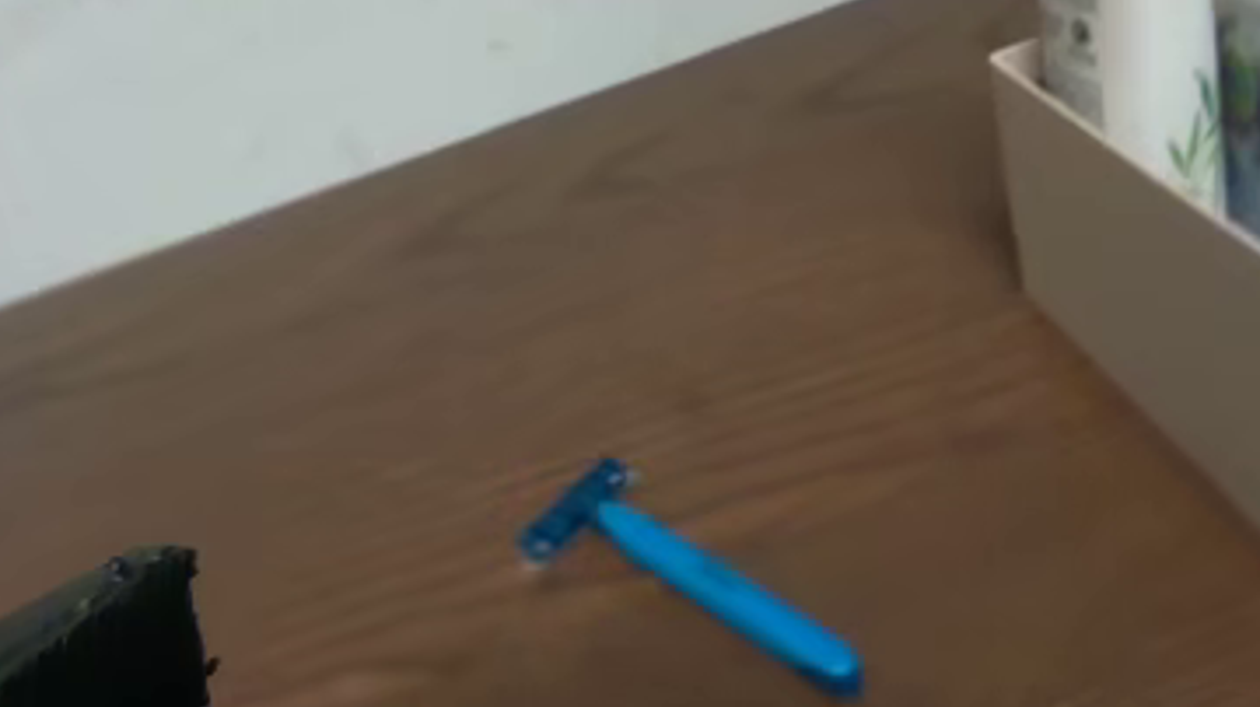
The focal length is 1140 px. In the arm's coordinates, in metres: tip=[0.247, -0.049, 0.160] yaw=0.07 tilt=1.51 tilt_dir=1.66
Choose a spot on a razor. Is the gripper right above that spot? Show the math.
Razor: at (708, 579)
Where the gripper would land: below the image
Error right in the image ≈ -0.042 m
Error up in the image ≈ 0.148 m
Image right, in the arm's axes = (cos(yaw), sin(yaw)) = (cos(0.07), sin(0.07)) = (0.998, 0.070)
Image up, in the arm's axes = (-sin(yaw), cos(yaw)) = (-0.070, 0.998)
Move = error right × image right + error up × image up = -0.042 × (0.998, 0.070) + 0.148 × (-0.070, 0.998) = (-0.052, 0.145) m
Target = tip + move = (0.247, -0.049) + (-0.052, 0.145) = (0.195, 0.096) m
Distance to move = √((-0.052)² + 0.145²) = 0.154 m
Lined up (within 0.02 m)? 0.154 ≥ 0.02, so no
